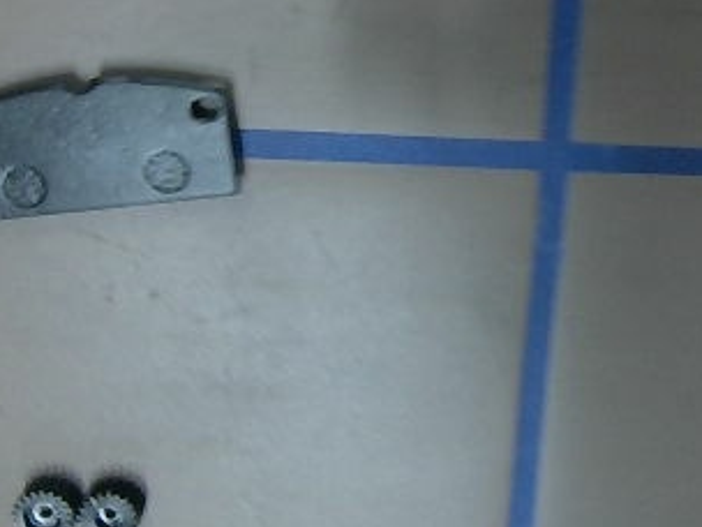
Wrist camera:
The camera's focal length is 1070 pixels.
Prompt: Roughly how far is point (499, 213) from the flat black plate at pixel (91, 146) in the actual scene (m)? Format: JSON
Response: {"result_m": 0.148}

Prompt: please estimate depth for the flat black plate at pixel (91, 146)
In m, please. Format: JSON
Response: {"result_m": 0.389}

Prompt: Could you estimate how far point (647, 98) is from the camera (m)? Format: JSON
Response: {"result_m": 0.378}

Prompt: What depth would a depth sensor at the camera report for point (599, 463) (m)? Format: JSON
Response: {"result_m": 0.425}

